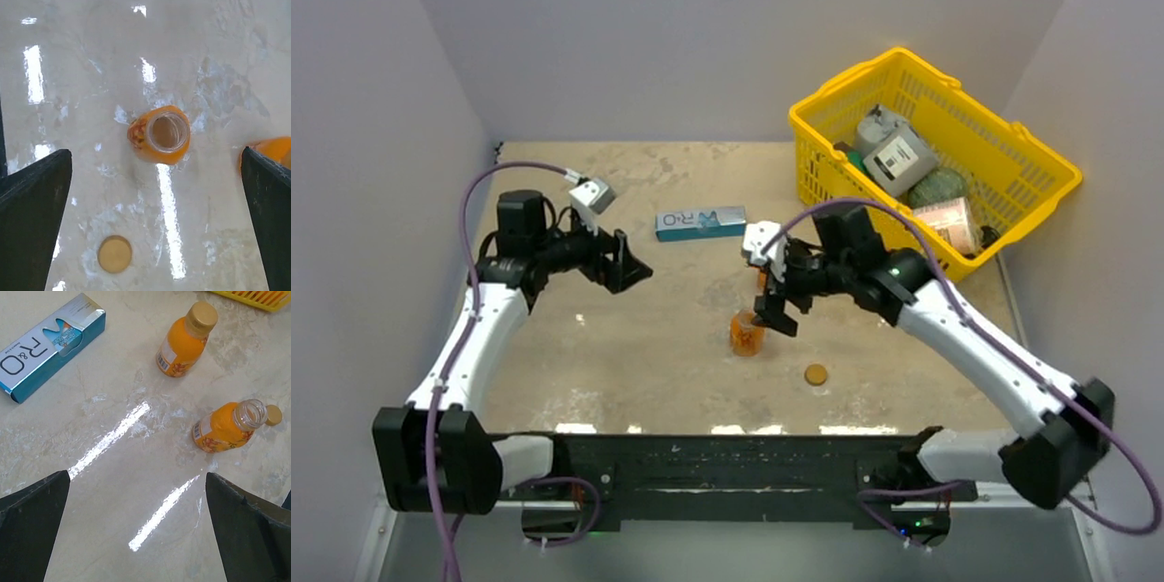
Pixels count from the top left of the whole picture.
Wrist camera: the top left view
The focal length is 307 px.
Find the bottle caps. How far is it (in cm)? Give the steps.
Location: (114, 253)
Opposite edges: (114, 235), (114, 273)
Apparent size = 273 − 235 = 38 px
Real size ≈ 4.2 cm
Depth = focal length × real size / apparent size = 307 × 4.2 / 38 = 33.9 cm
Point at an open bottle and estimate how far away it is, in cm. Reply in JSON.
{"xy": [160, 136], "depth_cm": 27.9}
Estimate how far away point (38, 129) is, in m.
0.367
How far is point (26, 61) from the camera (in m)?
0.375
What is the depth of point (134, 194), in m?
0.373
